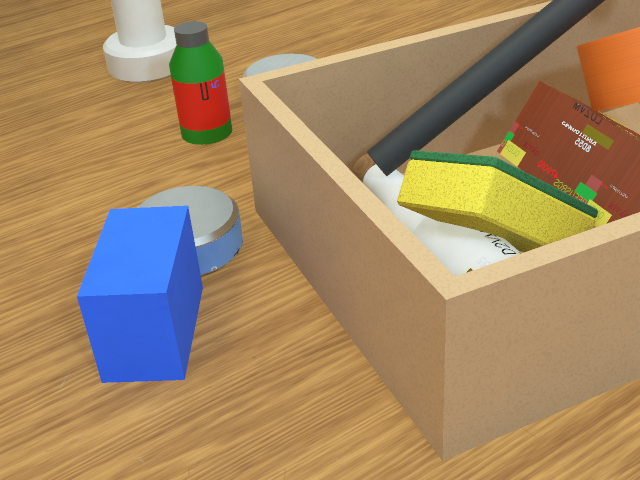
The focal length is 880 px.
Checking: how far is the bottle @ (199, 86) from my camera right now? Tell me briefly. I'd say 801 millimeters.
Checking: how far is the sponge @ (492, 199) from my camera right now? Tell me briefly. I'd say 524 millimeters.
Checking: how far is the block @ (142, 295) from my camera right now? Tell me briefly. I'd say 536 millimeters.
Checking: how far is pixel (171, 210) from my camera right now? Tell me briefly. I'd say 610 millimeters.
